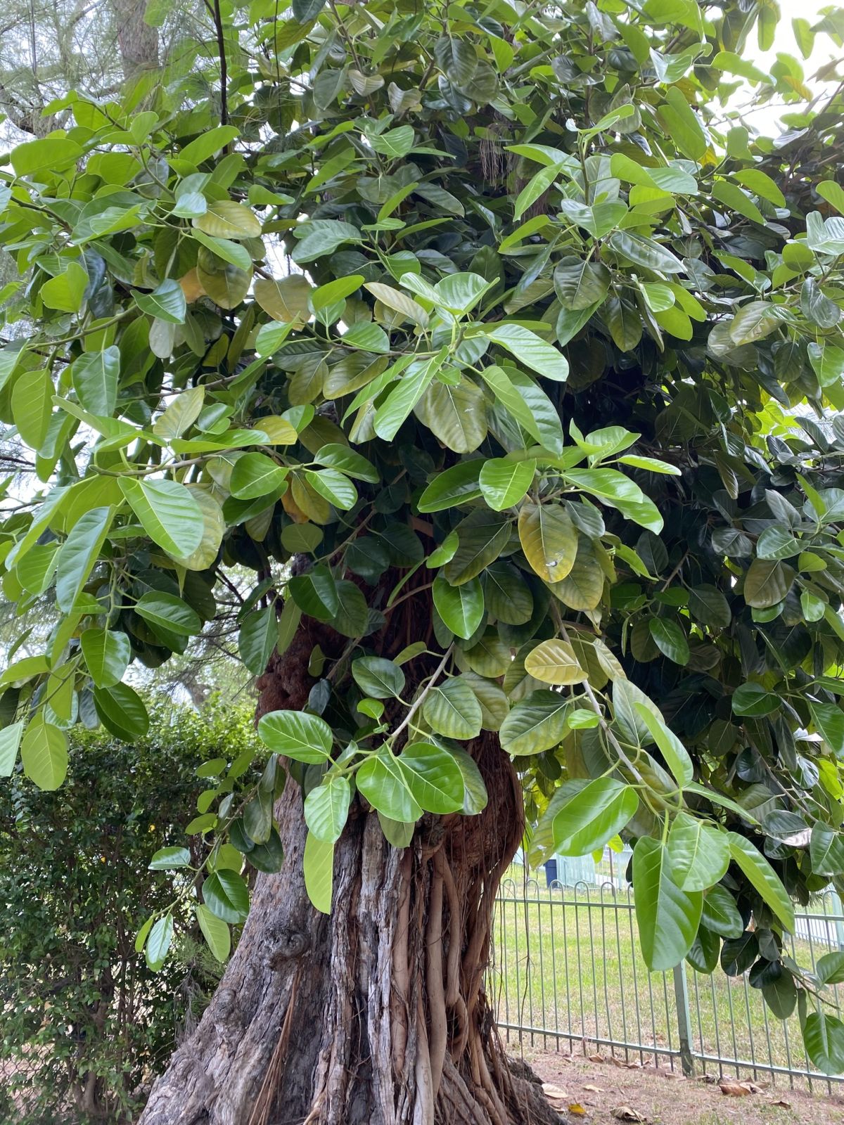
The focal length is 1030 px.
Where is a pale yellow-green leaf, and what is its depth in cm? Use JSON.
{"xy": [548, 539], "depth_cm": 195.0}
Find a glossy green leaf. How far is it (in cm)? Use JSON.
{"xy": [662, 907], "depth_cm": 156.5}
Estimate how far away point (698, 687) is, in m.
2.830
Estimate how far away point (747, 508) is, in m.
2.735
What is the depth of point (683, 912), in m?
1.565
